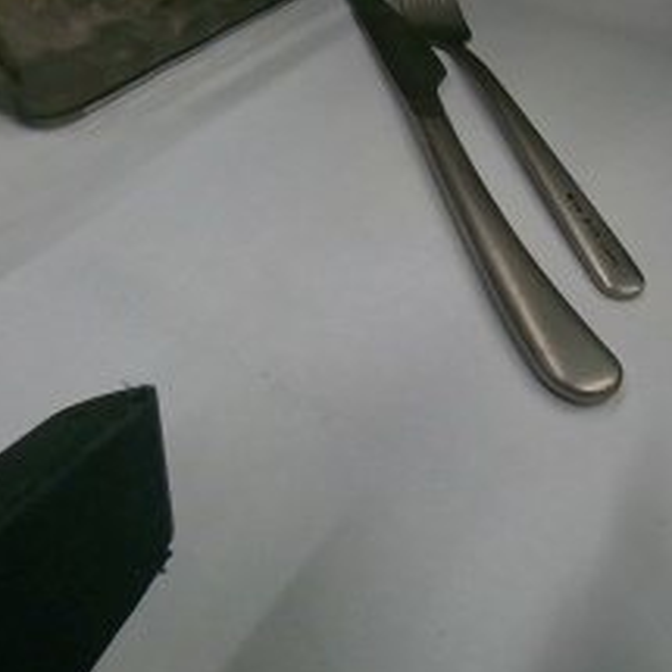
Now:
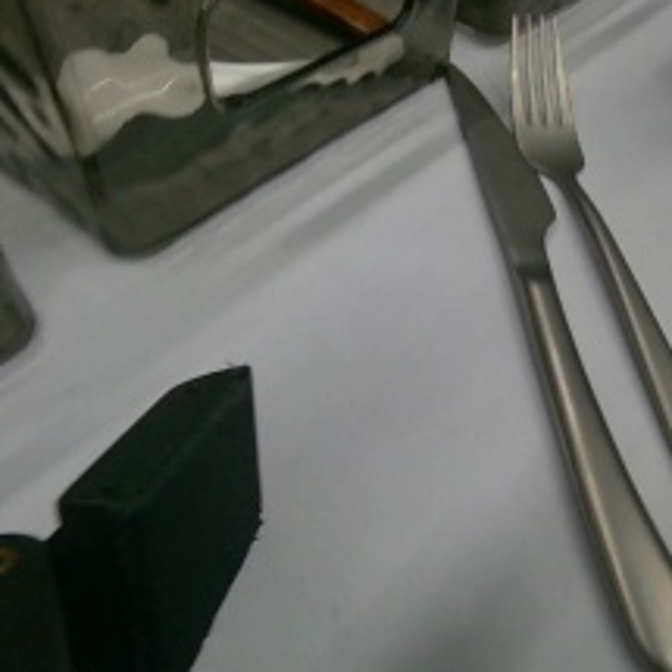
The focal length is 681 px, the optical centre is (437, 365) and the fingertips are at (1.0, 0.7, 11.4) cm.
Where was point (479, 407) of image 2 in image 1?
[389, 218]
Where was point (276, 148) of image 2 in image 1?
[179, 36]
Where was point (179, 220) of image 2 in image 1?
[89, 94]
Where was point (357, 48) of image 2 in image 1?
out of view
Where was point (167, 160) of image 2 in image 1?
[80, 45]
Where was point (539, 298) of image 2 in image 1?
[435, 129]
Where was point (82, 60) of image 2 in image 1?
out of view
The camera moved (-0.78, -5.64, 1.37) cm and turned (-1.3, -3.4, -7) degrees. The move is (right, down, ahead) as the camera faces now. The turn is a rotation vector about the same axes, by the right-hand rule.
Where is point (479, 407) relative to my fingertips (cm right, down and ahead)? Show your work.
Same point in image 1: (389, 218)
Lens distortion: small
With the camera's turn undone = (389, 218) rotated by (1.3, 3.4, 7) degrees = (449, 200)
Shift in y = 200 - 407 = -207 px
Pixels from centre = 200 - 365 = -165 px
Depth = (focal length * move down - pixels from centre * move ahead) / shift = (681 * (-5.64) - (-165) * 1.37) / (-207) = (-3840.84 - (-226.05)) / (-207) = -3614.79 / (-207) = 17.5 cm
Right of the camera = (x - centre x) * depth / focal length = (479 - 437) * 17.5 / 681 = 1.1 cm
Down from the camera = (y - centre y) * depth / focal length = (407 - 365) * 17.5 / 681 = 1.1 cm
Offset = (right, down, depth) - fingertips = (1.1, 1.1, 17.5) - (1.0, 0.7, 11.4) = (0.1, 0.4, 6.1) cm
Is that point where the fingertips would close? no
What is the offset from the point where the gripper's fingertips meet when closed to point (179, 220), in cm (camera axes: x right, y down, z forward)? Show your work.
Same point in image 1: (89, 94)
Lens distortion: small
With the camera's turn undone = (89, 94) rotated by (1.3, 3.4, 7) degrees = (171, 46)
Shift in y = 46 - 220 = -174 px
Pixels from centre = 46 - 365 = -319 px
Depth = (focal length * move down - pixels from centre * move ahead) / shift = (681 * (-5.64) - (-319) * 1.37) / (-174) = (-3840.84 - (-437.03)) / (-174) = -3403.81 / (-174) = 19.6 cm
Right of the camera = (x - centre x) * depth / focal length = (179 - 437) * 19.6 / 681 = -7.4 cm
Down from the camera = (y - centre y) * depth / focal length = (220 - 365) * 19.6 / 681 = -4.2 cm
Offset = (right, down, depth) - fingertips = (-7.4, -4.2, 19.6) - (1.0, 0.7, 11.4) = (-8.4, -4.9, 8.2) cm
Is that point where the fingertips would close? no
